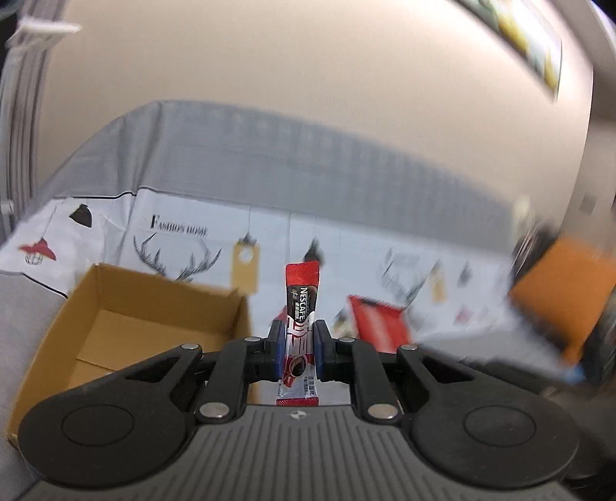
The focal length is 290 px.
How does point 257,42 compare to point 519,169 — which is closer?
point 257,42

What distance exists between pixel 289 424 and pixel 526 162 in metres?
1.571

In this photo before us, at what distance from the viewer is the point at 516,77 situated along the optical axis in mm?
833

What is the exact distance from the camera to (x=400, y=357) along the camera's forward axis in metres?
0.092

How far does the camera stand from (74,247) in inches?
15.89

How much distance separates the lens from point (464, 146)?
0.948m

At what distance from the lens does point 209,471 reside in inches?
1.56

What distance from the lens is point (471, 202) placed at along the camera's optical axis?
95.7 cm

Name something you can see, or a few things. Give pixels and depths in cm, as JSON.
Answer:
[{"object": "coffee stick", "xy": [302, 308], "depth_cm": 15.2}]

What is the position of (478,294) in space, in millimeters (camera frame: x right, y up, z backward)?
(681, -141, -951)

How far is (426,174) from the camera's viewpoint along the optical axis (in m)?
0.874

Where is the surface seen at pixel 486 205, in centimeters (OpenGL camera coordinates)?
(75.5, 21.3, -98.9)

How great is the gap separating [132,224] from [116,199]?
86mm

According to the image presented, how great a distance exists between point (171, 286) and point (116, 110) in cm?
66.1

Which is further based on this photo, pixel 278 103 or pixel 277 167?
pixel 278 103

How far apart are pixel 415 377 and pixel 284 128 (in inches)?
29.23

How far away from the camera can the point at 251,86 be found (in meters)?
0.743

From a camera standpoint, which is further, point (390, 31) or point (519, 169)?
point (519, 169)
